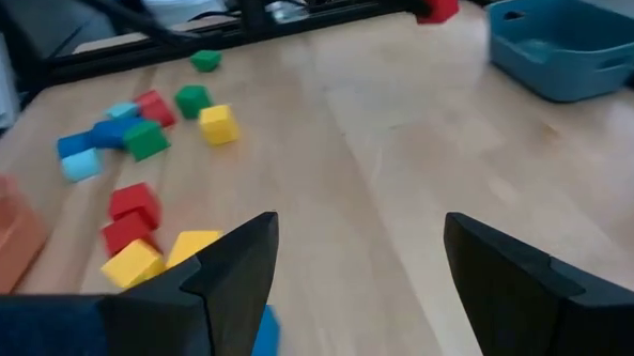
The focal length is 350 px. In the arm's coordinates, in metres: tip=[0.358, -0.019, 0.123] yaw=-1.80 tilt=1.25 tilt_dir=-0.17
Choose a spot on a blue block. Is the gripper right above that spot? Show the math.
Blue block: at (81, 165)
Spot straight below the gripper: below the image
Gap right in the image: about -0.288 m
Gap up in the image: about 0.201 m
Image right, in the arm's axes = (cos(yaw), sin(yaw)) = (cos(-1.80), sin(-1.80)) = (-0.227, -0.974)
Image up, in the arm's axes = (-sin(yaw), cos(yaw)) = (0.974, -0.227)
Move = gap right * image right + gap up * image up = -0.288 * (-0.227, -0.974) + 0.201 * (0.974, -0.227) = (0.261, 0.235) m
New position = tip + move = (0.358, -0.019) + (0.261, 0.235) = (0.619, 0.216) m
Length of the move = sqrt(0.261^2 + 0.235^2) = 0.351 m
Lined up (within 0.02 m)? 0.351 >= 0.02, so no
